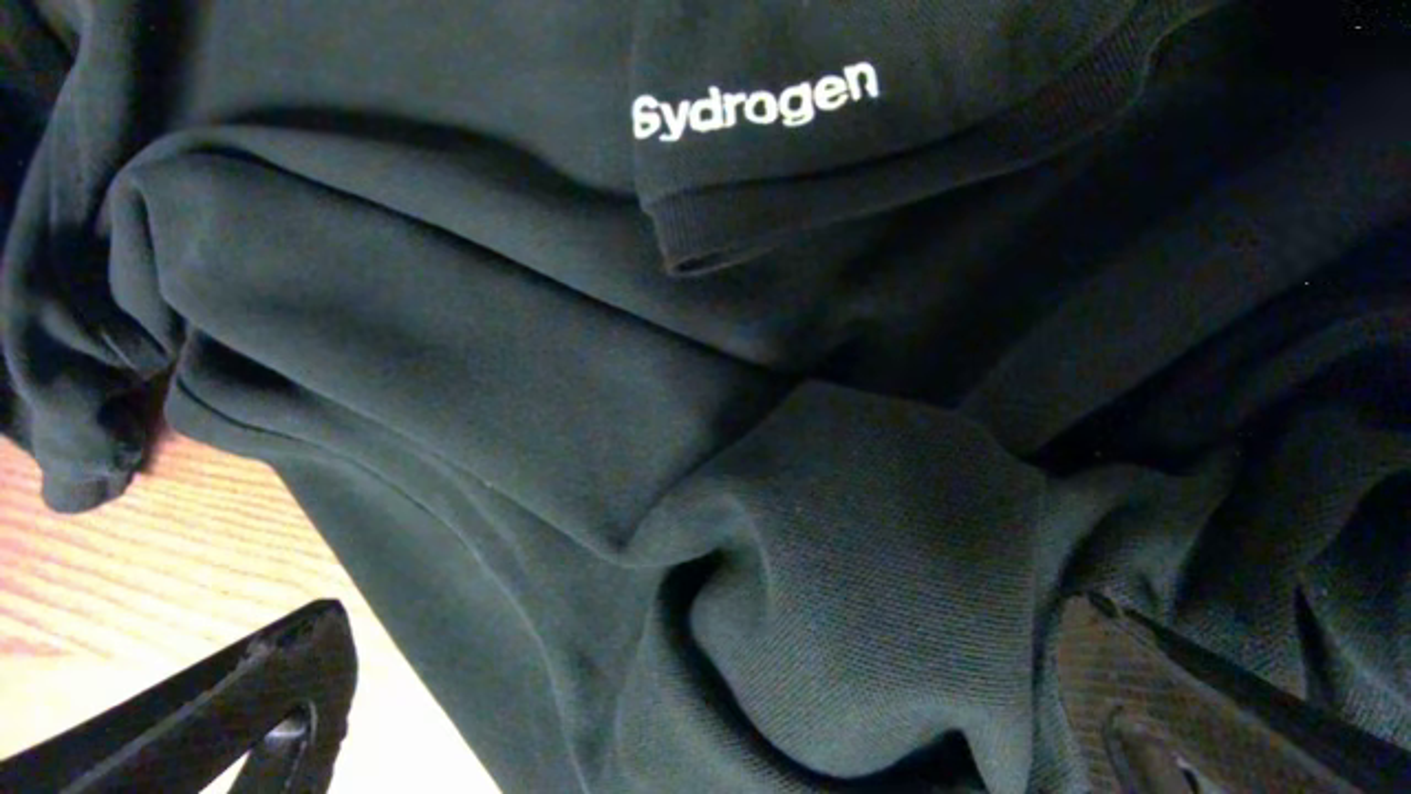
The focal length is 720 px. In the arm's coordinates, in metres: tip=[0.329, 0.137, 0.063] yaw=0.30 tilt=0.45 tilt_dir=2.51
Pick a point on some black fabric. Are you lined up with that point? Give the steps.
Black fabric: at (717, 506)
Where the gripper would land: (753, 574)
Gap right in the image ≈ -0.008 m
Gap up in the image ≈ 0.012 m
Image right, in the arm's axes = (cos(yaw), sin(yaw)) = (cos(0.30), sin(0.30)) = (0.955, 0.296)
Image up, in the arm's axes = (-sin(yaw), cos(yaw)) = (-0.296, 0.955)
Move = gap right · image right + gap up · image up = -0.008 · (0.955, 0.296) + 0.012 · (-0.296, 0.955) = (-0.011, 0.009) m
Goal = tip + move = (0.329, 0.137) + (-0.011, 0.009) = (0.318, 0.146) m
Length of the move = √((-0.011)² + 0.009²) = 0.014 m
Lined up (within 0.02 m)? 0.014 < 0.02, so yes
